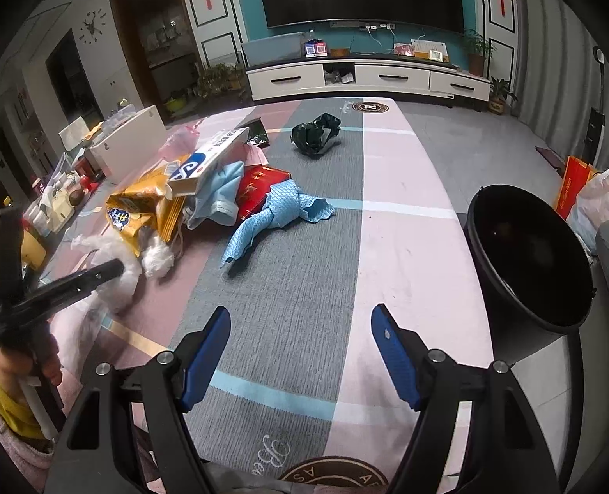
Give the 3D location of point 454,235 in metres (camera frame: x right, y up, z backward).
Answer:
(0.159, 0.012, -0.220)

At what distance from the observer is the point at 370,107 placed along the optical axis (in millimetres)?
466

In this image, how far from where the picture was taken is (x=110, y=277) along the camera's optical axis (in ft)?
0.571

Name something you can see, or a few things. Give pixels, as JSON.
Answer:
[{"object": "black bin", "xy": [528, 267]}]

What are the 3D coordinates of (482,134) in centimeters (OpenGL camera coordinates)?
(125.4, 79.6, -120.4)

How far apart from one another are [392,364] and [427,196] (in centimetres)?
23.7

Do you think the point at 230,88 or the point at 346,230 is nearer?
the point at 346,230

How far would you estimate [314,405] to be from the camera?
0.145 m

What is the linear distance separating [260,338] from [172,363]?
0.397ft

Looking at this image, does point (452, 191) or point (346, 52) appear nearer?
point (452, 191)

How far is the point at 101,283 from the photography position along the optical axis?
16.7cm

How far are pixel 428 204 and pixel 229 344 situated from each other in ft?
0.841

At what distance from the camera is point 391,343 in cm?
9.1

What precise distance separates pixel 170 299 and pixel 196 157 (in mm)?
151

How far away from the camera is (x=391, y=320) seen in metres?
0.098

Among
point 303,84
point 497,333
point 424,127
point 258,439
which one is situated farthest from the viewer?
point 303,84

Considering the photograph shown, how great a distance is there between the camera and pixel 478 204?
0.238 m

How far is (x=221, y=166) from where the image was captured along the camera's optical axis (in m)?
0.230
